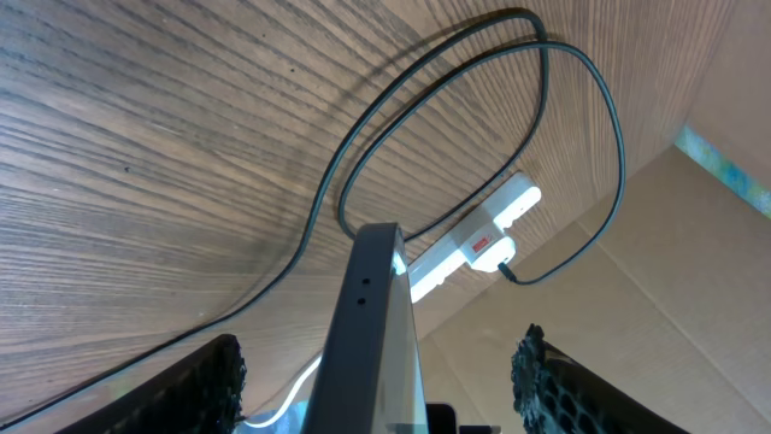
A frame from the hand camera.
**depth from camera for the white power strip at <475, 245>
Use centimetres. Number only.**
41.1

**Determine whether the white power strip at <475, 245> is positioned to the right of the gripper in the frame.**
Yes.

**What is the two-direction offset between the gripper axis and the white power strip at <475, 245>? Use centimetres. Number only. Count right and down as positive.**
(9.3, 13.5)

